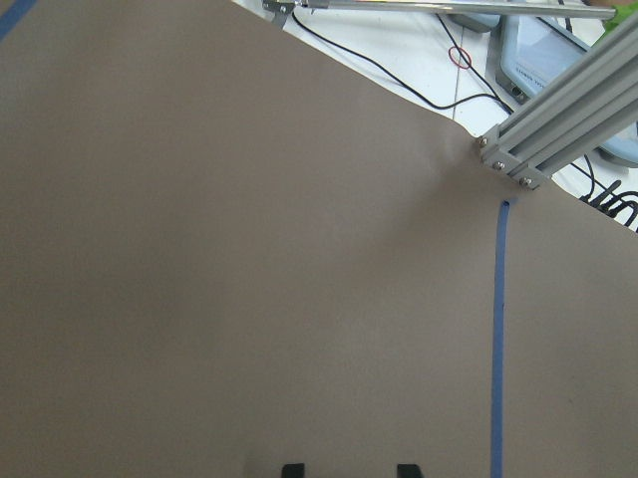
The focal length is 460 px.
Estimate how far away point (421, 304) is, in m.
0.339
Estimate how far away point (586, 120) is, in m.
0.370
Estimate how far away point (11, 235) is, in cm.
24.6
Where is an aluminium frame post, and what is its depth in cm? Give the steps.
Pixel: (558, 130)
Edge pixels: (555, 80), (604, 141)
Span in pixels = sqrt((604 - 555)^2 + (141 - 80)^2) = 78 px
Real span ≈ 6.7 cm
Distance from the camera = focal length * real span / span in pixels = 460 * 6.7 / 78 = 39.5 cm
